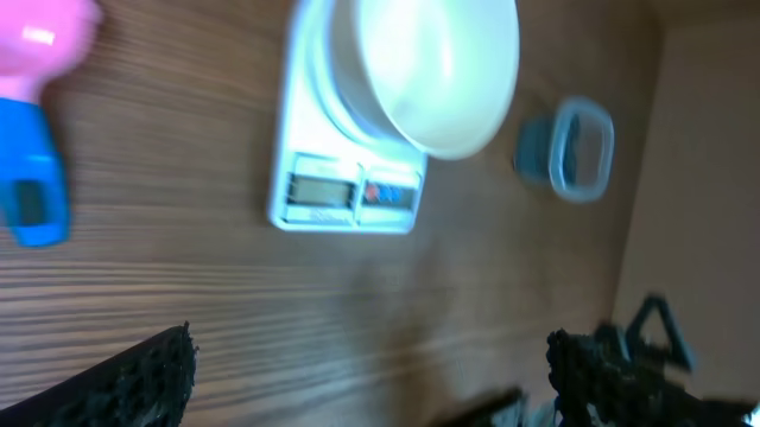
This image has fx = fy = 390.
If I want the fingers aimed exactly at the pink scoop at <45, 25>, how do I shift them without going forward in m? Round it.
Needs 0.16 meters left and 0.07 meters up to point at the pink scoop at <45, 25>.
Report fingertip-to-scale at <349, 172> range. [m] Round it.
Distance is 0.24 meters.
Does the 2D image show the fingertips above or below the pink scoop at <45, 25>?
In the 2D image, the fingertips are below the pink scoop at <45, 25>.
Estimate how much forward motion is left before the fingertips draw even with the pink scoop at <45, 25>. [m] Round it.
0.14 meters along the approach axis.
